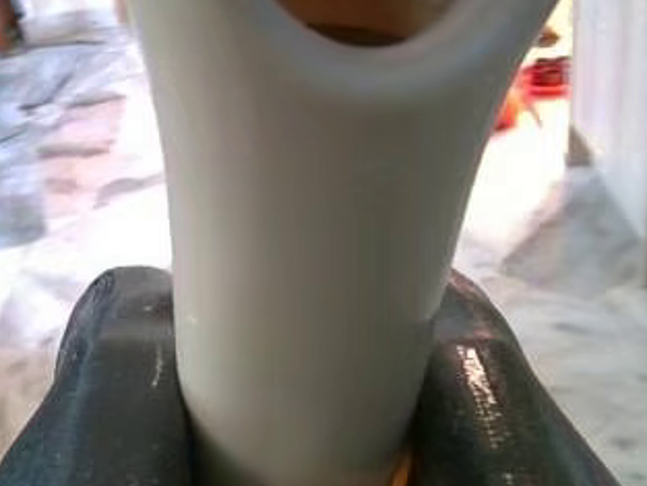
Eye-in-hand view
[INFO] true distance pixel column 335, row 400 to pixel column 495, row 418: 0.5in
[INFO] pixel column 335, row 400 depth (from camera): 2.5in
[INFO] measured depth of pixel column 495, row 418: 2.7in
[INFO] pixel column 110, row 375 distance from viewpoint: 2.6in
